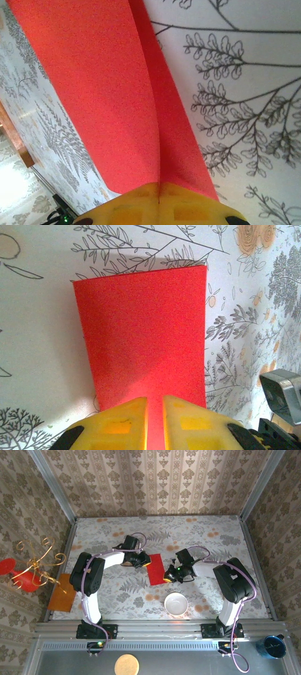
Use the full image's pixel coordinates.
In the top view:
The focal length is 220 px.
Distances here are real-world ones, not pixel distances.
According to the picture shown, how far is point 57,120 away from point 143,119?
13.9cm

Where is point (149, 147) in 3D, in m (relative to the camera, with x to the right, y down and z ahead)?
(0.000, 0.016, 0.103)

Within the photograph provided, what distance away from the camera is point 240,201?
0.079 metres

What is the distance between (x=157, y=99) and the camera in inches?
3.31

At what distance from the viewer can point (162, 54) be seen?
73 mm

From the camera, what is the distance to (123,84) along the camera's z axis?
95 millimetres

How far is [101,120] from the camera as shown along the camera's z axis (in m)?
0.128

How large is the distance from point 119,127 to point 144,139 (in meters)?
0.018

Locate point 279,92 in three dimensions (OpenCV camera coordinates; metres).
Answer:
(0.032, -0.005, 0.052)

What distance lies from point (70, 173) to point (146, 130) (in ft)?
0.712

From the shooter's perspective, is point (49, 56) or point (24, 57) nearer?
point (49, 56)

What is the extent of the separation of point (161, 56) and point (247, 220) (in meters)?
0.070

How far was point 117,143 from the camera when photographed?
0.127 metres

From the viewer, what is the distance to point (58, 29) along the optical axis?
11.3 centimetres

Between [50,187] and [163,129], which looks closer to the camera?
[163,129]

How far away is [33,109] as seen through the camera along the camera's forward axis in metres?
0.262

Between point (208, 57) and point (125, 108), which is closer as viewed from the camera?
point (208, 57)
